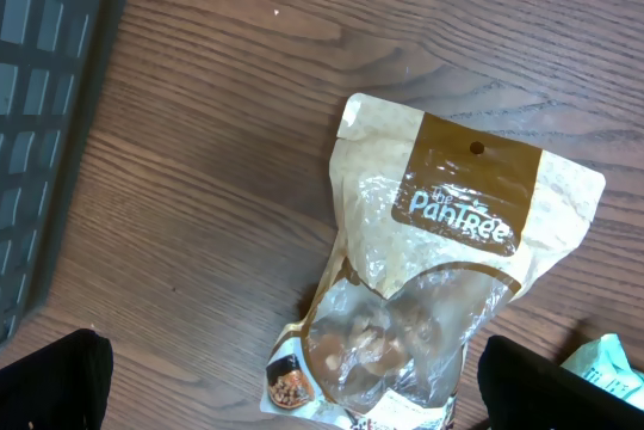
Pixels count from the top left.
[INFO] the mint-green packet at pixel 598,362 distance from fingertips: 22.8 centimetres.
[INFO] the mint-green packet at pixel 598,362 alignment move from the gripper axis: Right 18.0 centimetres, then down 10.4 centimetres.
